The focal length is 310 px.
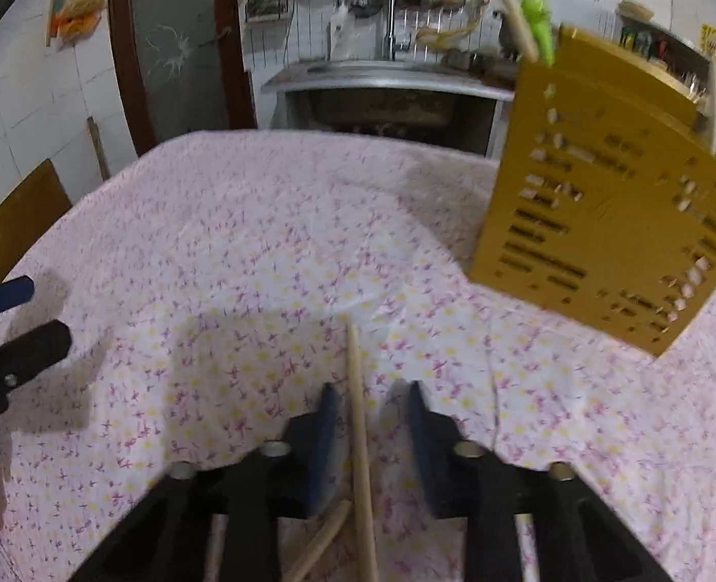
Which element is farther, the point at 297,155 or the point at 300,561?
the point at 297,155

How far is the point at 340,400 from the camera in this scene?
13.0cm

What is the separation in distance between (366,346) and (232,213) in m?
0.157

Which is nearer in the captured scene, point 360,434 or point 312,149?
point 360,434

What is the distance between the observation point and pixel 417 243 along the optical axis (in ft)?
0.654

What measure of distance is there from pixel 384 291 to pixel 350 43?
121.7 cm

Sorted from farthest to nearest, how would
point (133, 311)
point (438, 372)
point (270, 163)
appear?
point (270, 163)
point (133, 311)
point (438, 372)

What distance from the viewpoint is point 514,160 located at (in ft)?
0.404

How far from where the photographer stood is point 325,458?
0.085 metres

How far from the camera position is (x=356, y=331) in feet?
0.505

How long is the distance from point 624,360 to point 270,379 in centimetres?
20.1

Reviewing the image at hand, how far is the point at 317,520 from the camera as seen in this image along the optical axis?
0.312 ft

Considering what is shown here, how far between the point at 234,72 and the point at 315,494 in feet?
4.732

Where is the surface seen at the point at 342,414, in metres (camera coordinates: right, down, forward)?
(-0.007, 0.052, 0.125)

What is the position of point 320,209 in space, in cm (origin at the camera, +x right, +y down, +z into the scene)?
(-2.8, -6.1, 22.7)

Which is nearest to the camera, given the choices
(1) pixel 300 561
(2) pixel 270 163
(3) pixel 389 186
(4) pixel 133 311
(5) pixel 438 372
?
(1) pixel 300 561

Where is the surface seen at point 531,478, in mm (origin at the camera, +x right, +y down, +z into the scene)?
(48, 51, 65)

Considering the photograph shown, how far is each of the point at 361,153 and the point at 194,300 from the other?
8.61 inches

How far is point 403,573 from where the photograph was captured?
0.259 feet

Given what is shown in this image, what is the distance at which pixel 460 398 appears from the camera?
5.08 inches

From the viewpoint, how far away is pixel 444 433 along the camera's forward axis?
87 millimetres

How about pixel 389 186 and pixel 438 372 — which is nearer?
pixel 438 372

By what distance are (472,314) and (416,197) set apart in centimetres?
11.8
